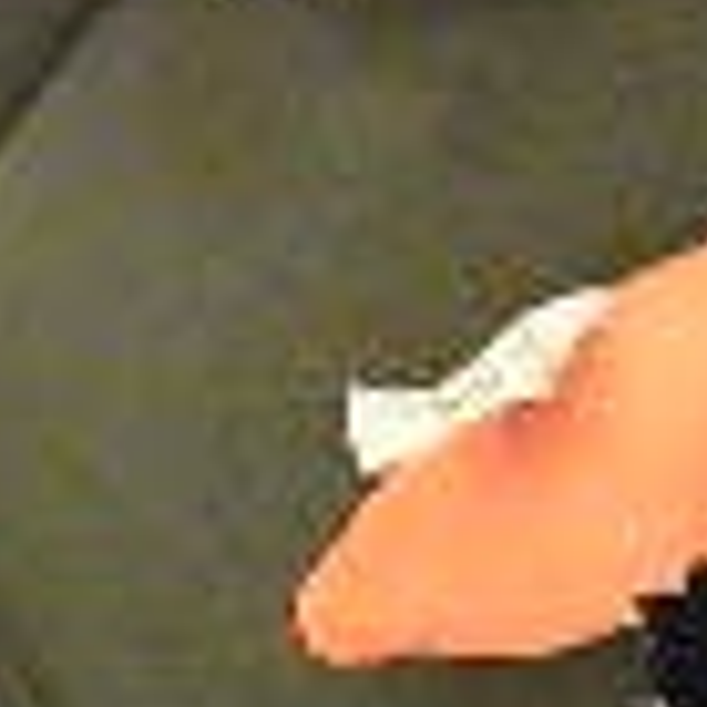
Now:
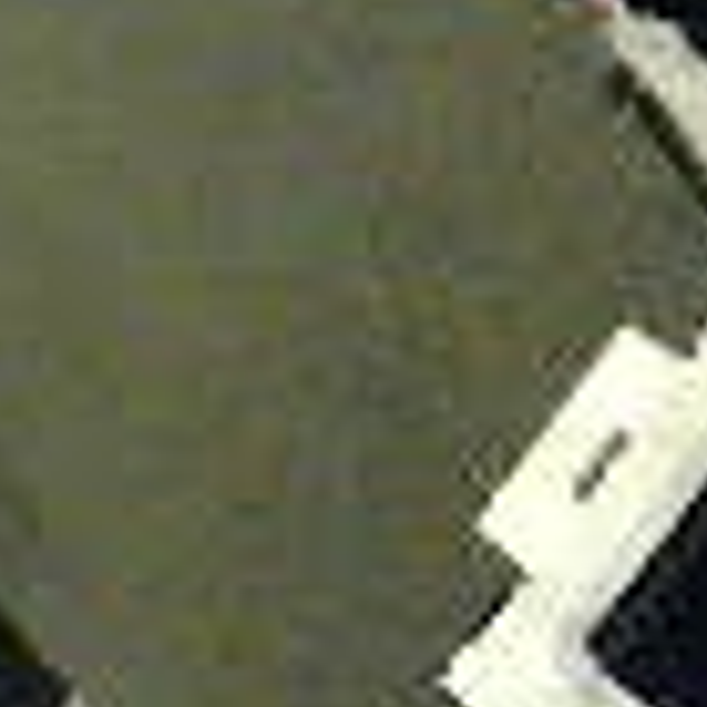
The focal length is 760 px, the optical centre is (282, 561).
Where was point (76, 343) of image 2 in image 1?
[159, 633]
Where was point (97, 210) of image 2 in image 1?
[179, 509]
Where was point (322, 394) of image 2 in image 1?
out of view
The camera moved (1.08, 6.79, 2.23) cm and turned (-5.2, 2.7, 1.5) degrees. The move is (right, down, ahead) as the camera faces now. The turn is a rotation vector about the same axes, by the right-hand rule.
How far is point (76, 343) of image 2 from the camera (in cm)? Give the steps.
Same point in image 1: (159, 633)
Lens distortion: too large to triangulate
Depth by eye ≈ 21.9 cm
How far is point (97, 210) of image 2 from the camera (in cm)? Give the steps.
Same point in image 1: (179, 509)
Lens distortion: too large to triangulate
Depth by eye ≈ 21.1 cm
